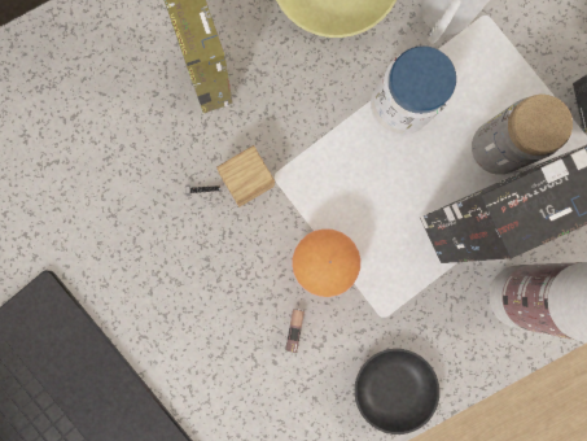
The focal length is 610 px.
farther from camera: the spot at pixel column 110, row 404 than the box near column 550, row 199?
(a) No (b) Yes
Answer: b
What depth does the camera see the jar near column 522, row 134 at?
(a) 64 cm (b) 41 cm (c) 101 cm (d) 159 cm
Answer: a
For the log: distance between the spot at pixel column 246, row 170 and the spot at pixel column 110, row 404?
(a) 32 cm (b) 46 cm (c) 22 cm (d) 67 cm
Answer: a
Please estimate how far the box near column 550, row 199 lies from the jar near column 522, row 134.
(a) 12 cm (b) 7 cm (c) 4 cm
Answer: a
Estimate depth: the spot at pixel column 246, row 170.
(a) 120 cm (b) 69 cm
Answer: b
